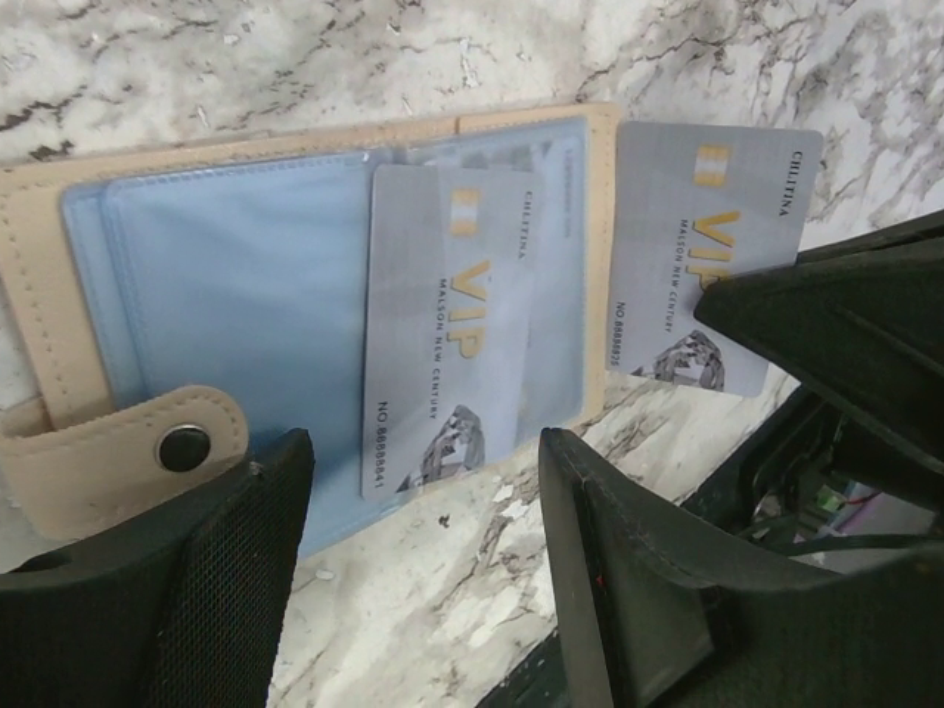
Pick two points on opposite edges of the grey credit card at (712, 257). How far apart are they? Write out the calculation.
Physical size ≈ 8.1 cm
Opposite edges: (705, 388), (721, 127)
Size in pixels = √((721 - 705)² + (388 - 127)²) = 261 px
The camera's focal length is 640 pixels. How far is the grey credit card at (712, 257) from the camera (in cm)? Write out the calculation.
Depth = focal length · physical size / size in pixels = 640 · 8.1 / 261 = 19.9 cm
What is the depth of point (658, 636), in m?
0.066
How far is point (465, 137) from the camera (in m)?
0.162
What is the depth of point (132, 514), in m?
0.117
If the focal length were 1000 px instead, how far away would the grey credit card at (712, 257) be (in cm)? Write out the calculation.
Depth = focal length · physical size / size in pixels = 1000 · 8.1 / 261 = 31.0 cm
